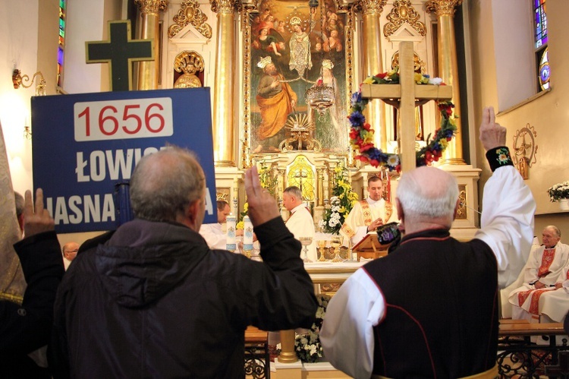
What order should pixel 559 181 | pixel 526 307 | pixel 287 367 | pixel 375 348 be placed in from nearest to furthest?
pixel 375 348 → pixel 287 367 → pixel 526 307 → pixel 559 181

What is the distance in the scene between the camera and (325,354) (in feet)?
7.12

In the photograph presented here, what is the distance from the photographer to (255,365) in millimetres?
4254

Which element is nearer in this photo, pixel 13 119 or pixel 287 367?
pixel 287 367

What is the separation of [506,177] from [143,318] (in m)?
1.62

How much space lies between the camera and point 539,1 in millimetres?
10641

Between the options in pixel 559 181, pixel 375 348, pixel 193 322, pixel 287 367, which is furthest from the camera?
pixel 559 181

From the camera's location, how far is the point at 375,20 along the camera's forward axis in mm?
11977

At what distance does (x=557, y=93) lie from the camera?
8883 mm

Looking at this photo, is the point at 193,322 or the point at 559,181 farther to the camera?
the point at 559,181

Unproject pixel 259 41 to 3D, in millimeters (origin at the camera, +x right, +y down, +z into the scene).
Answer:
(-569, -3312, 12242)

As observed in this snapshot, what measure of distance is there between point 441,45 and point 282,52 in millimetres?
3481

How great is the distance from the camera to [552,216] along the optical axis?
911 centimetres

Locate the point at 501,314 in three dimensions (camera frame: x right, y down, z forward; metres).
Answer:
(3.29, 1.89, 8.30)

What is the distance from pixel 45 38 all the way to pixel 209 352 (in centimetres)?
874

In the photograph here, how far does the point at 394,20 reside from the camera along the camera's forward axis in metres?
12.4

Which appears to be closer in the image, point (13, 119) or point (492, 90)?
point (13, 119)

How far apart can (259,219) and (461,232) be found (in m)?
9.70

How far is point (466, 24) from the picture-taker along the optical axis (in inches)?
481

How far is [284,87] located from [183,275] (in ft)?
35.4

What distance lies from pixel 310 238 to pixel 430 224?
3.75m

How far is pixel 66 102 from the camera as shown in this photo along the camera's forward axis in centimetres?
238

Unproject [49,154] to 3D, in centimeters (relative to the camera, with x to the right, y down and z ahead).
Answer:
(-101, -15, 234)
